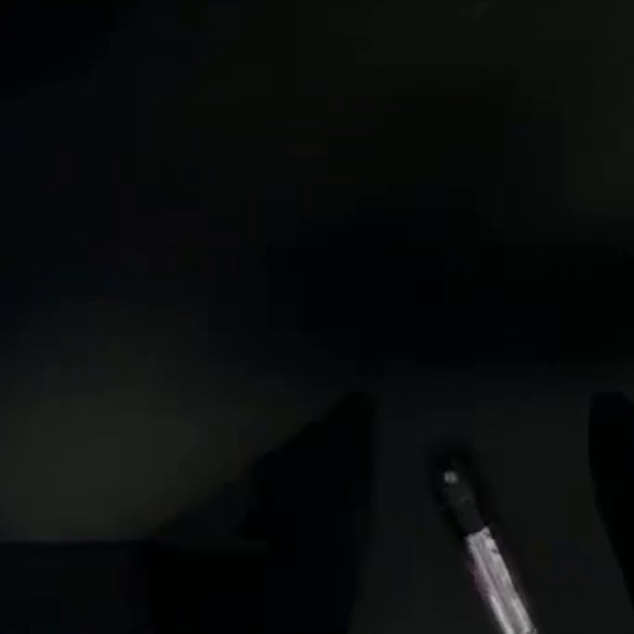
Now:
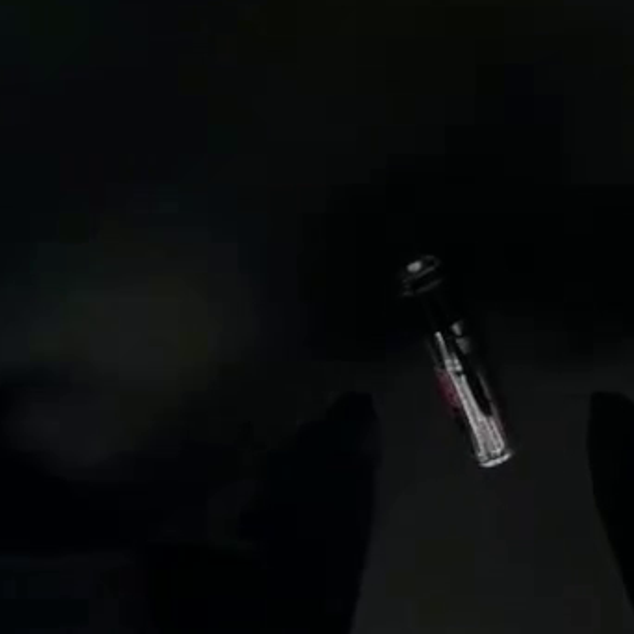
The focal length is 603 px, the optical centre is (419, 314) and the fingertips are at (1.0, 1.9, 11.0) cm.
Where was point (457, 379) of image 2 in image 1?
[487, 564]
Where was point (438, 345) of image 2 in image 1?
[469, 550]
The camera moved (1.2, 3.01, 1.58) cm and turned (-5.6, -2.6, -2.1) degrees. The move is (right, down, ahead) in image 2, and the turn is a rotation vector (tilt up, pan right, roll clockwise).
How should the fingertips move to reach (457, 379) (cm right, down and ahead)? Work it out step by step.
Match in image 1: (487, 564)
Lens distortion: small
With the camera's turn undone = (487, 564) rotated by (5.6, 2.6, 2.1) degrees = (504, 501)
Shift in y = 501 - 379 = 122 px
Pixels from centre = 501 - 314 = 187 px
Depth = (focal length * move down - pixels from centre * move ahead) / shift = (603 * 3.01 - 187 * 1.58) / 122 = (1815.03 - 295.46) / 122 = 1519.57 / 122 = 12.5 cm
Right of the camera = (x - centre x) * depth / focal length = (457 - 419) * 12.5 / 603 = 0.8 cm
Down from the camera = (y - centre y) * depth / focal length = (379 - 314) * 12.5 / 603 = 1.3 cm
Offset = (right, down, depth) - fingertips = (0.8, 1.3, 12.5) - (1.0, 1.9, 11.0) = (-0.2, -0.6, 1.5) cm
Would closing now pinch that exact spot? no
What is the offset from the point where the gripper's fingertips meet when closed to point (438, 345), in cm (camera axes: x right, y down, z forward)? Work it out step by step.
Match in image 1: (469, 550)
Lens distortion: small
With the camera's turn undone = (469, 550) rotated by (5.6, 2.6, 2.1) degrees = (487, 487)
Shift in y = 487 - 345 = 142 px
Pixels from centre = 487 - 314 = 173 px
Depth = (focal length * move down - pixels from centre * move ahead) / shift = (603 * 3.01 - 173 * 1.58) / 142 = (1815.03 - 273.34) / 142 = 1541.69 / 142 = 10.9 cm
Right of the camera = (x - centre x) * depth / focal length = (438 - 419) * 10.9 / 603 = 0.3 cm
Down from the camera = (y - centre y) * depth / focal length = (345 - 314) * 10.9 / 603 = 0.6 cm
Offset = (right, down, depth) - fingertips = (0.3, 0.6, 10.9) - (1.0, 1.9, 11.0) = (-0.7, -1.3, -0.1) cm
Would closing now pinch that exact spot? maybe
